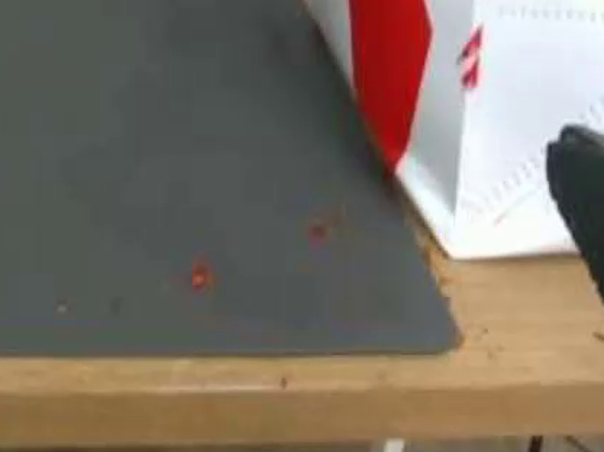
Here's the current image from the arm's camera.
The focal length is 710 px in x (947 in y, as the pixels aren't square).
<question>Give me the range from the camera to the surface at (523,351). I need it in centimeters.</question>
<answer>29.7 cm.</answer>
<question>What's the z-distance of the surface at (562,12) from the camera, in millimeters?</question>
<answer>292 mm.</answer>
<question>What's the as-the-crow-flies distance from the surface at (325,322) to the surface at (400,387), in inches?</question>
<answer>1.5 in.</answer>
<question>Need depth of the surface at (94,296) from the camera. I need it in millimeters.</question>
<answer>290 mm.</answer>
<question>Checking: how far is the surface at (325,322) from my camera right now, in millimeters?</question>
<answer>293 mm.</answer>
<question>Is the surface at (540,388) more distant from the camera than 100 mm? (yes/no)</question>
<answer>Yes.</answer>
